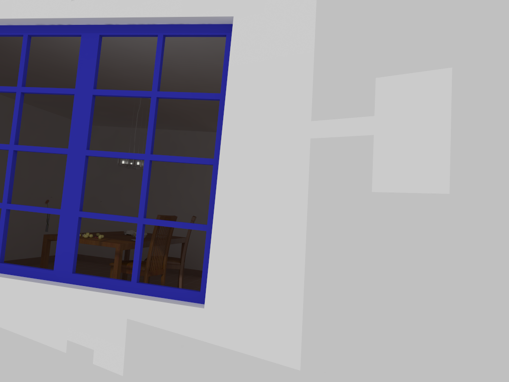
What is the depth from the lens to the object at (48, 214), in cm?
499.8
